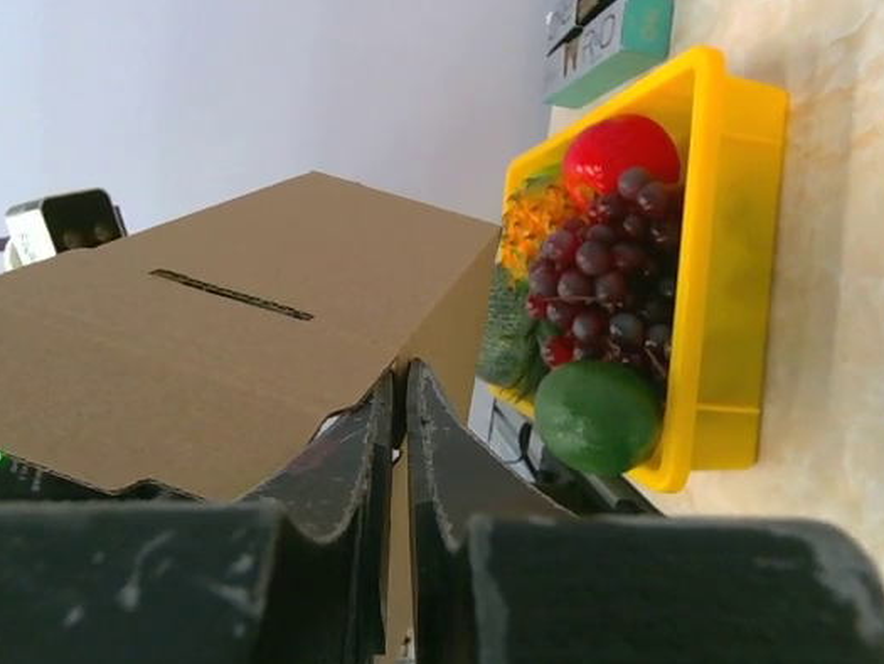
To place the yellow plastic tray at pixel (x=726, y=120) at the horizontal centre of the image, should we move it left or right? Left
If I jog the gripper right, will it be heading toward the green fruit at pixel (x=598, y=412)? Yes
Is 10 centimetres of forward travel too little to carry the fingertips to the point where they line up with the yellow plastic tray at pixel (x=726, y=120)? Yes
For moving the yellow plastic tray at pixel (x=726, y=120) to the green fruit at pixel (x=598, y=412), state the direction in the image: up or down. Down
